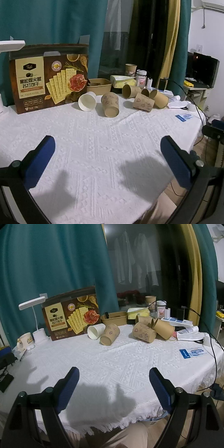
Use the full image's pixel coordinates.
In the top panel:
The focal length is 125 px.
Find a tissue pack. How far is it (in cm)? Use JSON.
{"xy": [123, 81], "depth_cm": 65.6}
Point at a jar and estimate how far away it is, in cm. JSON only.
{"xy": [142, 78], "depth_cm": 77.1}
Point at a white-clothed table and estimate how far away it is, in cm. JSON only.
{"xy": [100, 144], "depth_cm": 33.8}
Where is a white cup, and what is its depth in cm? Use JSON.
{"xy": [87, 101], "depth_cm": 49.5}
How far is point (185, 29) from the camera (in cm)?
89.0
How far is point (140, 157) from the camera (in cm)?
30.1
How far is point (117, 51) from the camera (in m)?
1.456
